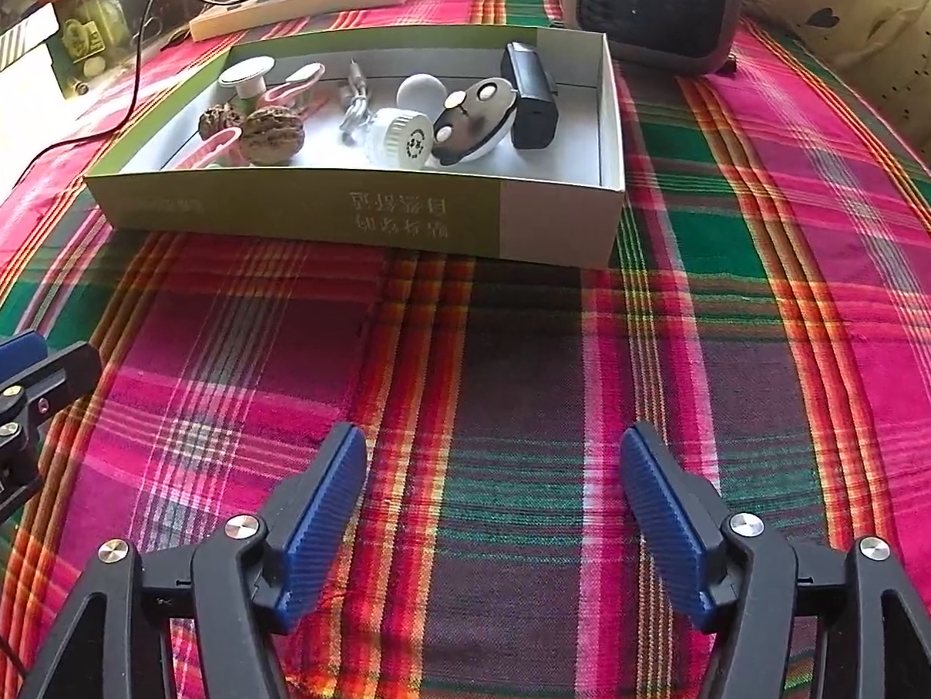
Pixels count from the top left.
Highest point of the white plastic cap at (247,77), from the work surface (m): 0.035
